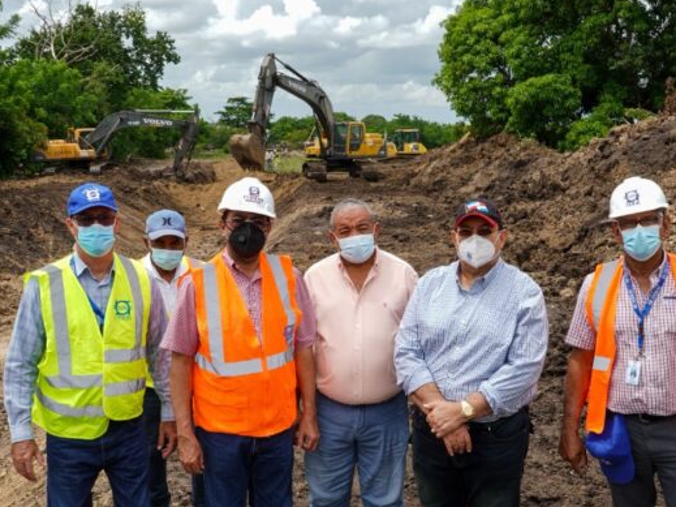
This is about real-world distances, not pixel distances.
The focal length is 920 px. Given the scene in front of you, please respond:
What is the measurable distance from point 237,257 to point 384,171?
29567 mm

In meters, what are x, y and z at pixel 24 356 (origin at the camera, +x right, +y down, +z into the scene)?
(-1.33, 0.44, 4.05)

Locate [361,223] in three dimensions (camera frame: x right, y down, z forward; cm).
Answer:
(11, -13, 413)

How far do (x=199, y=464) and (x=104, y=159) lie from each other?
31.9 meters

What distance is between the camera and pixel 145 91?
187ft

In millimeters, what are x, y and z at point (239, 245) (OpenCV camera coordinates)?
(-427, -34, 4049)

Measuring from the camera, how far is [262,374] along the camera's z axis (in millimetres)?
3992

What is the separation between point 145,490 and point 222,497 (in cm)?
40

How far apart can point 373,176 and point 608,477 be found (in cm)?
2712

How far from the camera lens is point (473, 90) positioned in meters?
27.3

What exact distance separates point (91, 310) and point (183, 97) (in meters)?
59.8

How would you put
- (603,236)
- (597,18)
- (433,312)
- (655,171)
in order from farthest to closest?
(597,18) → (655,171) → (603,236) → (433,312)

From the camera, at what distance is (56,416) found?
4.08 m

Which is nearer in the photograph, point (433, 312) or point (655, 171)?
point (433, 312)

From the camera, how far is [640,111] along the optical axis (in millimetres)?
22067

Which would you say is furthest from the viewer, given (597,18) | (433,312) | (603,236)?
(597,18)

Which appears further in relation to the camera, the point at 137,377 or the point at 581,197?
the point at 581,197

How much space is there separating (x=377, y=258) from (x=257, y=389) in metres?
0.79

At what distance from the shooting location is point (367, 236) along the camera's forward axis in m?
4.12

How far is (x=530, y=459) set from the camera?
20.9 ft

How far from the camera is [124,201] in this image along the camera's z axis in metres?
26.4

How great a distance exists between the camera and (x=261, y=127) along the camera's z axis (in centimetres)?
2694

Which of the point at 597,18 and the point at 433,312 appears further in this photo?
the point at 597,18
